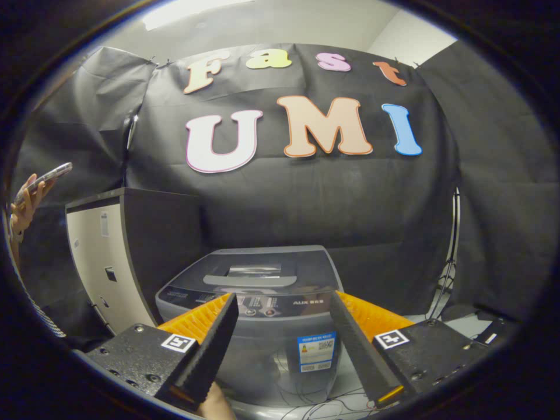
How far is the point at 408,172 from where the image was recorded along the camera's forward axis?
1.061 feet

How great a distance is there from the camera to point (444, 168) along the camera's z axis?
0.31 m

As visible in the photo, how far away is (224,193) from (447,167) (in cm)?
49.9

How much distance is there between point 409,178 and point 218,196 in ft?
1.26

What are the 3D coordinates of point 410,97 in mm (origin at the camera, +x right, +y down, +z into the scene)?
(310, -321, 299)

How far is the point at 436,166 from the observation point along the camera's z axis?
311 millimetres

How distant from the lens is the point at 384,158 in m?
0.33

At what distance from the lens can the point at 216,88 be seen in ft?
1.07

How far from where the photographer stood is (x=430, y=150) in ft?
1.03

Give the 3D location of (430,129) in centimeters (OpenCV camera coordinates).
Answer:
(35.3, -22.6, 30.9)

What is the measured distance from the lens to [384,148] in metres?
0.33

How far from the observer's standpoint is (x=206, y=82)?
32.0cm

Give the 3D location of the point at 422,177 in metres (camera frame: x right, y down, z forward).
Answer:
(0.298, -0.083, 0.317)

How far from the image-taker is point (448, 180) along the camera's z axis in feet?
1.01
